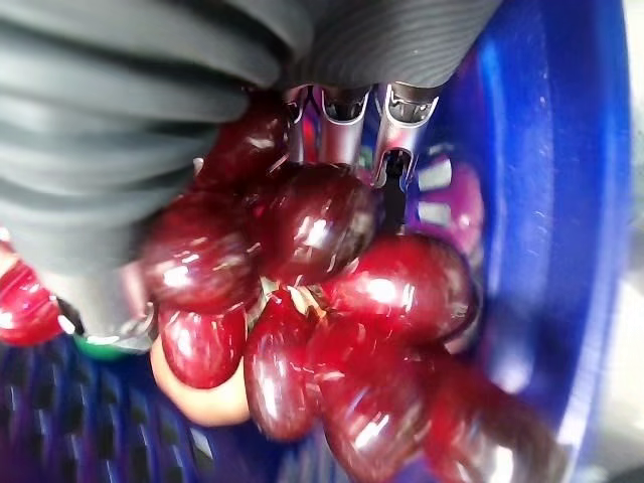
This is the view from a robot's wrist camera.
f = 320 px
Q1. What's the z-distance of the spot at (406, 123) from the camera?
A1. About 0.106 m.

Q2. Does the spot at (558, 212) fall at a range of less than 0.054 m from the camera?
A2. Nope.

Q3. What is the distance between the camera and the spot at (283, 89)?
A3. About 0.077 m.

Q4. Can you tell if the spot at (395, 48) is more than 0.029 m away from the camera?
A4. Yep.

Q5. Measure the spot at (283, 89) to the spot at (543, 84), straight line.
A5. About 0.097 m.

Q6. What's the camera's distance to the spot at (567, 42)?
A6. About 0.104 m.

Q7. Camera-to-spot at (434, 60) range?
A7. About 0.074 m.

